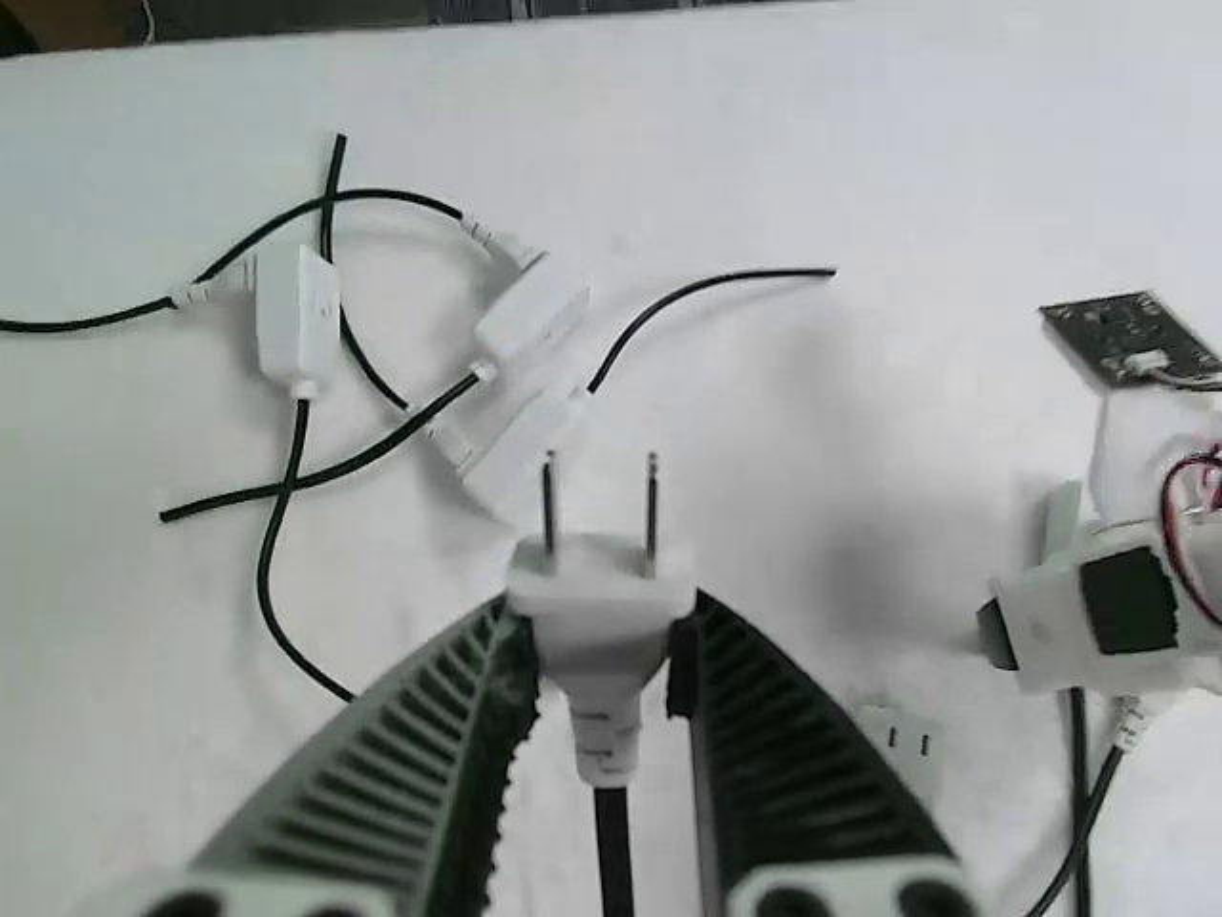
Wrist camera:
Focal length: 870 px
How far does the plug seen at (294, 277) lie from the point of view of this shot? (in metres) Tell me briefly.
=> The depth of the plug seen at (294, 277) is 0.320 m.
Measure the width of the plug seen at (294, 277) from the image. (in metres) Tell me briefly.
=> The breadth of the plug seen at (294, 277) is about 0.029 m.
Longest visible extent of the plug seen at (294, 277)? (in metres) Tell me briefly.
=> The longest measurement of the plug seen at (294, 277) is around 0.056 m.
